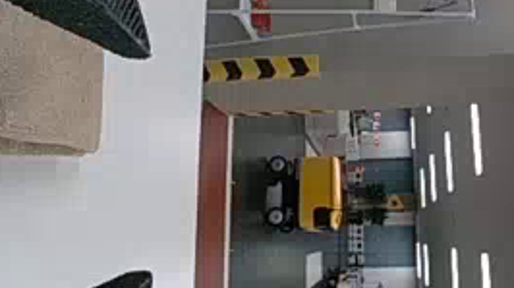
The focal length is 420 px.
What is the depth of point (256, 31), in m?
2.19
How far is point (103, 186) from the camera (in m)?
0.41
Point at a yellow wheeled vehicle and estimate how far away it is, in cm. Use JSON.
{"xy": [304, 192], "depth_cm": 417.1}
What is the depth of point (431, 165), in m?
9.81
